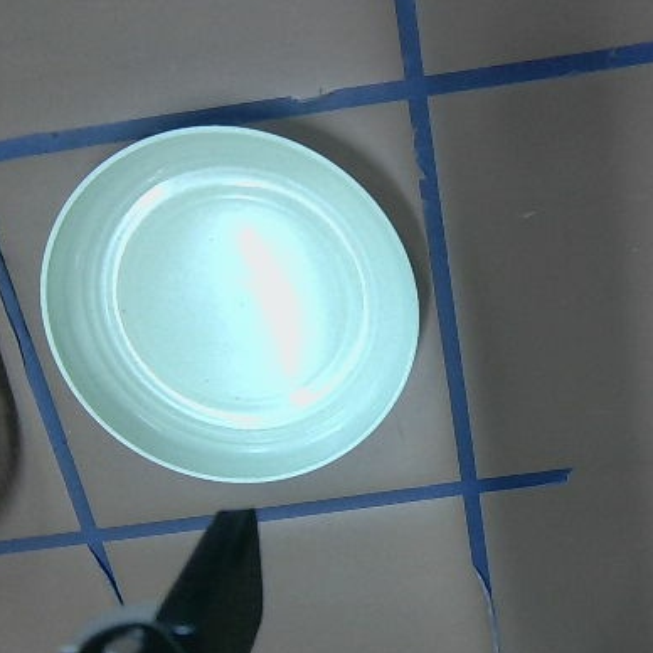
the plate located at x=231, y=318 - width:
19.5 cm.
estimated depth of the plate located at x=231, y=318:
43.3 cm.
